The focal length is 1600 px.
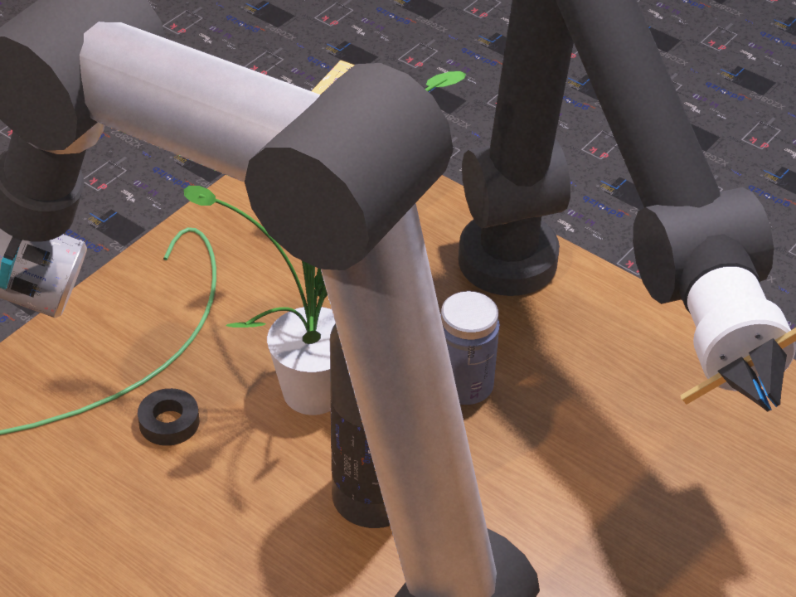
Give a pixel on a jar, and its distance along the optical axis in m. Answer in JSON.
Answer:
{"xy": [471, 343], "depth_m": 1.660}

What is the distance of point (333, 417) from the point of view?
1.53 meters

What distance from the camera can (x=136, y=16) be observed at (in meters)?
1.24

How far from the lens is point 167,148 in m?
1.18

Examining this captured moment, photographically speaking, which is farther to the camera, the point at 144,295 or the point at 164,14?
the point at 164,14

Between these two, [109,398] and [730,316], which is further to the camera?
[109,398]

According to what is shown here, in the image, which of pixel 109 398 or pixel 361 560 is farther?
pixel 109 398

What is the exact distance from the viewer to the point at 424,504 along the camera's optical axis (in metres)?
1.27

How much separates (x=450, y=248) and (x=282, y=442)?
354 millimetres

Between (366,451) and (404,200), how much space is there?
0.49 meters

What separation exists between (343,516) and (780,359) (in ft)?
1.67

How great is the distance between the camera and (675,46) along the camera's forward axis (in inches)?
128.59

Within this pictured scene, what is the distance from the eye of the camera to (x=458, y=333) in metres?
1.65

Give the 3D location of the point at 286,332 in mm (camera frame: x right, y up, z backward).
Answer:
(-118, -36, -1687)

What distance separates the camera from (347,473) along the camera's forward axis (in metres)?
1.57

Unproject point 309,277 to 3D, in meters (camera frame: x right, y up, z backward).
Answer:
(-0.089, 0.021, -1.614)

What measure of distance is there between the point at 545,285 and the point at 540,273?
0.03 metres

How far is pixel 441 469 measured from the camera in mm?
1252
